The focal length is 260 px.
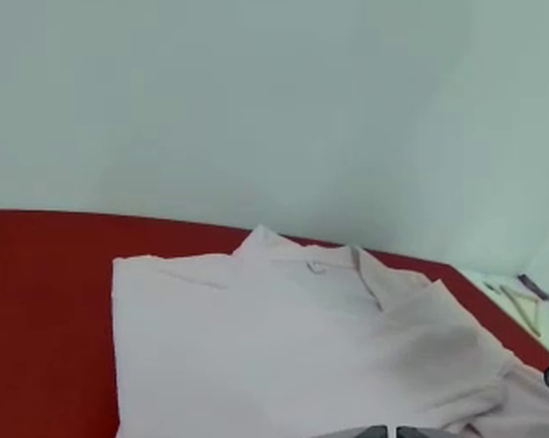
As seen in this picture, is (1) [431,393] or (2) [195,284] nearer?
(1) [431,393]

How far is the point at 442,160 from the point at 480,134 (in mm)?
123

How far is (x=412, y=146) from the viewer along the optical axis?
456mm

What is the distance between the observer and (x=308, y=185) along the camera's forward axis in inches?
17.44

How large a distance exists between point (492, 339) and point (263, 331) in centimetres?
33.3

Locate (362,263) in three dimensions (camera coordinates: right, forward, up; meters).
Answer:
(0.136, 0.401, -0.067)

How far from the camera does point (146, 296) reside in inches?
8.86

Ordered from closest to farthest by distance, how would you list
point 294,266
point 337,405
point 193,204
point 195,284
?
1. point 337,405
2. point 195,284
3. point 294,266
4. point 193,204

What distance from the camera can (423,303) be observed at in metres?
0.325

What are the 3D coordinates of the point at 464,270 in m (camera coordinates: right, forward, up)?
(0.535, 0.612, -0.123)

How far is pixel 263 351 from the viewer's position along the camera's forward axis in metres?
0.196

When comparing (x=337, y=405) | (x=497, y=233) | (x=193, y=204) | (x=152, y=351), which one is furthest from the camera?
(x=497, y=233)

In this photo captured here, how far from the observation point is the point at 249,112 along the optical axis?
0.379 metres

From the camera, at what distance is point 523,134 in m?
0.499

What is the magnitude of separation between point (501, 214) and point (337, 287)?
2.147 ft

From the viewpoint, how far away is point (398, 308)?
0.304 metres

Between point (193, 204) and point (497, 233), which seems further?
point (497, 233)

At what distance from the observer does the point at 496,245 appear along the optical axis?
0.671 metres

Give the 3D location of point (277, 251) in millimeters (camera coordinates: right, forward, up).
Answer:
(3, 370, -43)

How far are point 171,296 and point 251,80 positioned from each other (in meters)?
0.279

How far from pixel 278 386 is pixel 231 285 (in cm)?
12.3

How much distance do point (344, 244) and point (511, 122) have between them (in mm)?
511

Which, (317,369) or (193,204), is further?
(193,204)
